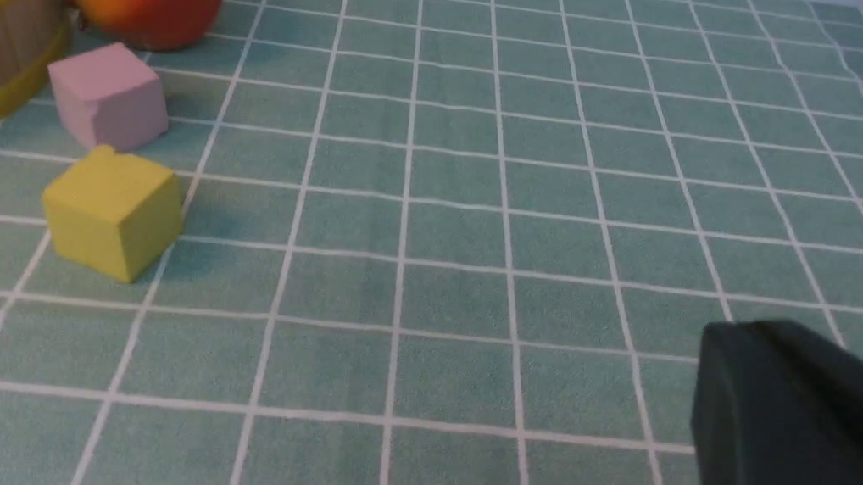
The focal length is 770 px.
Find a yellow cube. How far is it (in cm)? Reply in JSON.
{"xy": [113, 212], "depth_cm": 28.5}
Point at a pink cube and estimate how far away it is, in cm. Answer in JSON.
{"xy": [109, 89], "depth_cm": 34.0}
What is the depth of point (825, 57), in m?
0.518
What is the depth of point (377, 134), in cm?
39.6
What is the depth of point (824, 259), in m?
0.368
